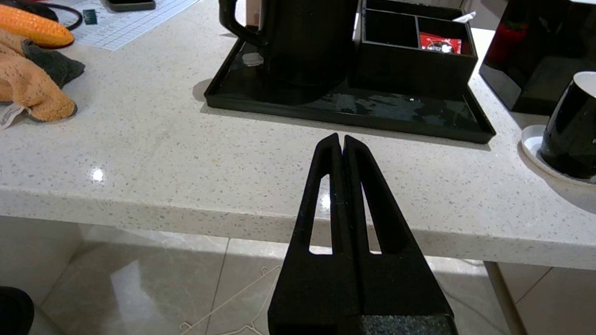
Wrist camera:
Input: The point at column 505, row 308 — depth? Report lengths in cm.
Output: 117.1cm
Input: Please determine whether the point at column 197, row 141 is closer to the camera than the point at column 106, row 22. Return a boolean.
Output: true
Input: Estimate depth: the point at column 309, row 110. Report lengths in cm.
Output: 41.5cm
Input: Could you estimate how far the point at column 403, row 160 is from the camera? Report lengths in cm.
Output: 38.1cm
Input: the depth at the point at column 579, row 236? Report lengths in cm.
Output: 31.7cm
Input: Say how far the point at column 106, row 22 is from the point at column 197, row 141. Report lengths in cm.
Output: 37.4cm
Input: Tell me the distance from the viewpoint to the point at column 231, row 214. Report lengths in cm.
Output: 30.4cm
